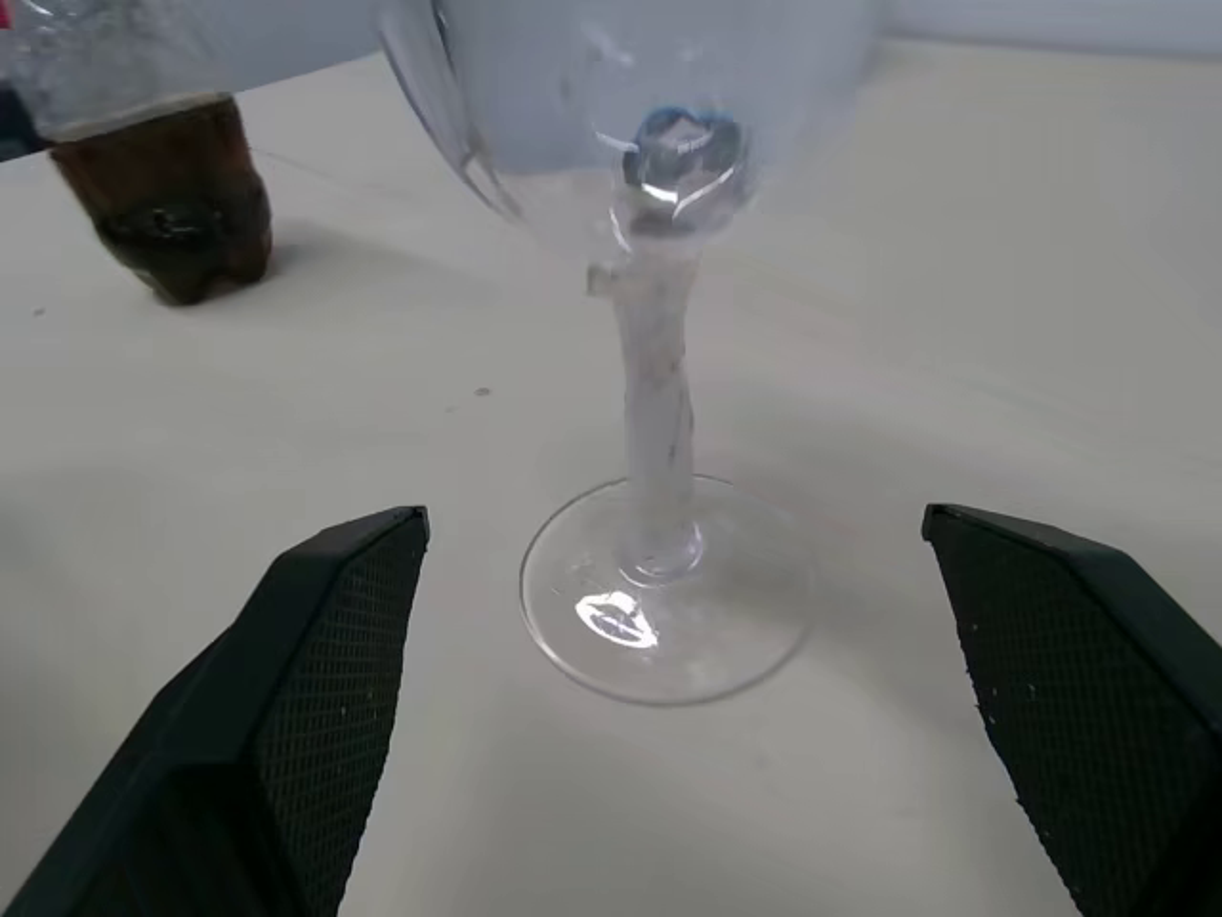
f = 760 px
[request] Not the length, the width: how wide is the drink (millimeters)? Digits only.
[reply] 66
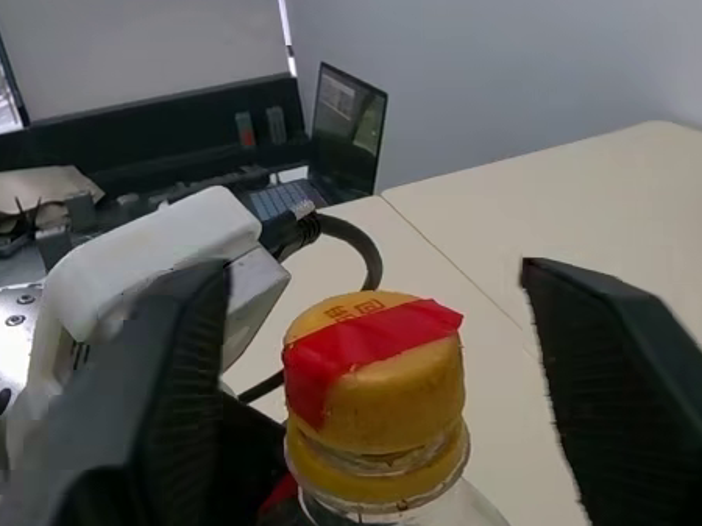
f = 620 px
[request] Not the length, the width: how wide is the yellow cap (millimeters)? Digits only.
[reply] 26
